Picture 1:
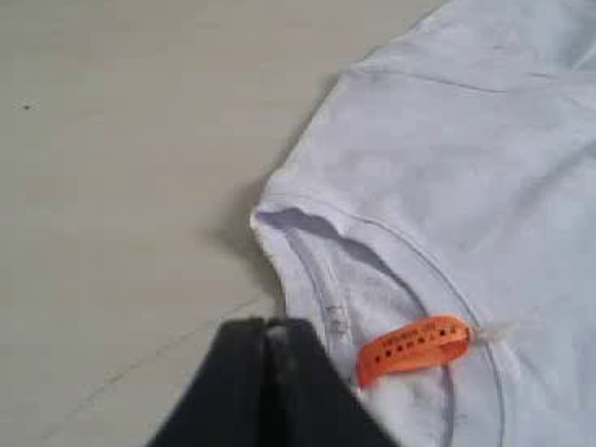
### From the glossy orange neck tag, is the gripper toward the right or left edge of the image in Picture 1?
left

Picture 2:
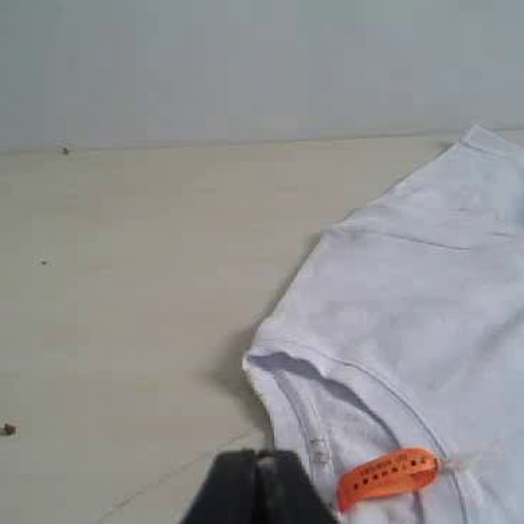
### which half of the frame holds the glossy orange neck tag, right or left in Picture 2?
right

